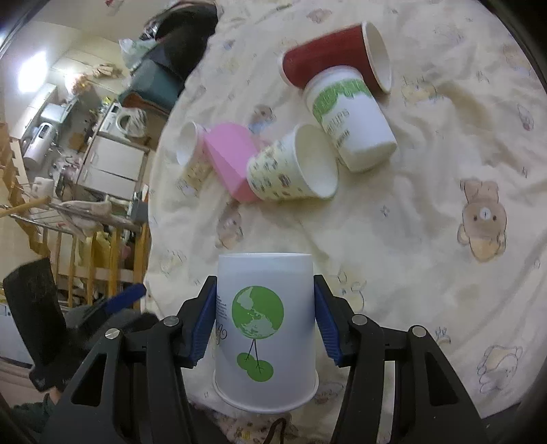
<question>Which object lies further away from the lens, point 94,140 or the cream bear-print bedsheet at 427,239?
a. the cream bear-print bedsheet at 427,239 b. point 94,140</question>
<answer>b</answer>
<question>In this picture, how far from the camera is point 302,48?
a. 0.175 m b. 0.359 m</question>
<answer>a</answer>
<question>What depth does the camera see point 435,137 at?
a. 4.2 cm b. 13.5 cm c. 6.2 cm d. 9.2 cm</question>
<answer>b</answer>
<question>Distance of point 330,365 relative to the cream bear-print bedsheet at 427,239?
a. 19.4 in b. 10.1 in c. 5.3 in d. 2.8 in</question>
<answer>c</answer>
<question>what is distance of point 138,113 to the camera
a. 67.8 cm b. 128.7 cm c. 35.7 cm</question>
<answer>a</answer>
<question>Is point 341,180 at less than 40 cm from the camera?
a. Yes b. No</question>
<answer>a</answer>
